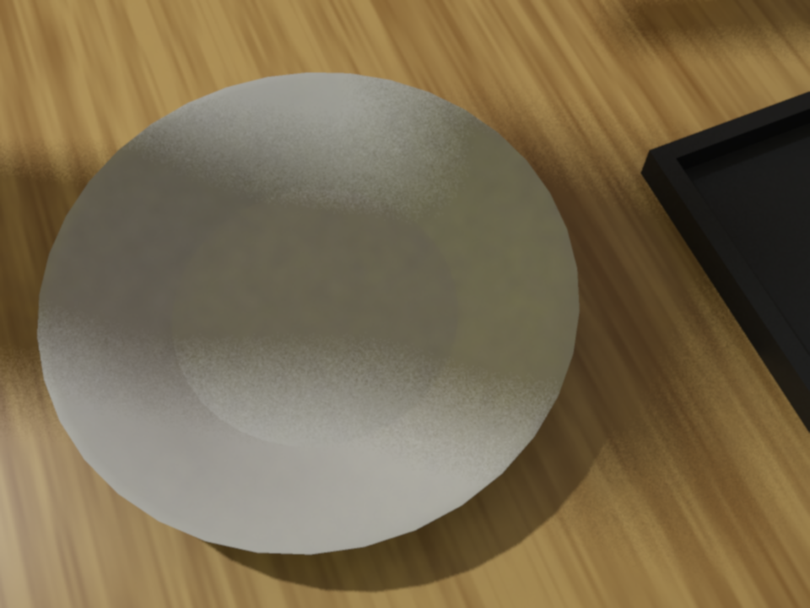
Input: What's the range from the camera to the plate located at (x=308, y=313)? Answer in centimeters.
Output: Approximately 30.0 cm.
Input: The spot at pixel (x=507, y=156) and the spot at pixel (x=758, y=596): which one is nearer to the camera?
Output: It's the spot at pixel (x=758, y=596).
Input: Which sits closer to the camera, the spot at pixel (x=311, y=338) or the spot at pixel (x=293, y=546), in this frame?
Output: The spot at pixel (x=293, y=546) is the nearer one.
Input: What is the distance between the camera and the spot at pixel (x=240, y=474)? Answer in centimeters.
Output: Around 26.9 cm.
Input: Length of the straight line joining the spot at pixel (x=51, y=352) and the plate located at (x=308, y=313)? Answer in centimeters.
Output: I'd say 7.9 cm.
